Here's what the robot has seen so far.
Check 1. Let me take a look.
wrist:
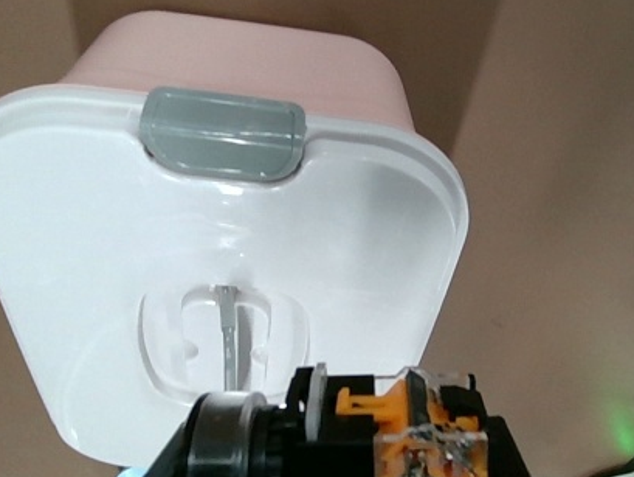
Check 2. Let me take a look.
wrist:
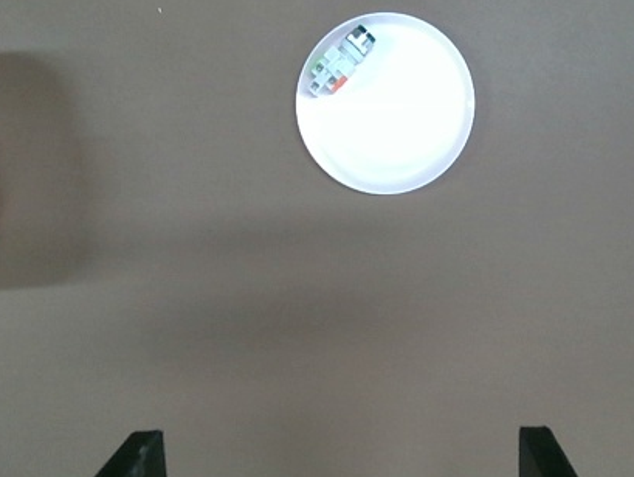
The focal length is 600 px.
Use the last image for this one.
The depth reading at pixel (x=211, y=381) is 71.2cm.
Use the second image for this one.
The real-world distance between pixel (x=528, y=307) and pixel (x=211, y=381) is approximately 37.1cm.
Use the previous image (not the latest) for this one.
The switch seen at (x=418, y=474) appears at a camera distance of 12.2cm.
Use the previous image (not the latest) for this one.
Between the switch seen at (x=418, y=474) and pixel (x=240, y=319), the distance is 22.4cm.
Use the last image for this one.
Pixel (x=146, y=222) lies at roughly 68.7cm from the camera.
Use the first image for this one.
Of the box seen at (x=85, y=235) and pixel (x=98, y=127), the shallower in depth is pixel (x=98, y=127).
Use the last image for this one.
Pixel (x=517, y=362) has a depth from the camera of 66.0cm.
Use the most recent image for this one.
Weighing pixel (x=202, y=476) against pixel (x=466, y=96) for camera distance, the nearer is pixel (x=466, y=96).
